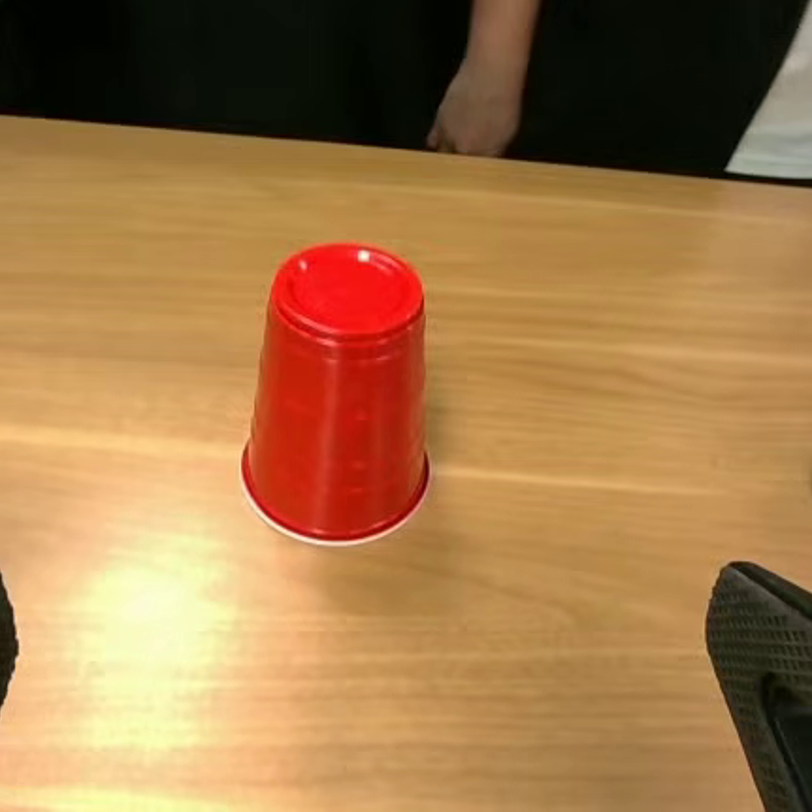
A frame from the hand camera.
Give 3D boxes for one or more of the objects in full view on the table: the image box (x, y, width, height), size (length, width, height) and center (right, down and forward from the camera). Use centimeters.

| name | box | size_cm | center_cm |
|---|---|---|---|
| red plastic cup | [241, 245, 189, 299] | [7.3, 7.3, 11.2] | [-3.1, 0.2, 32.5] |

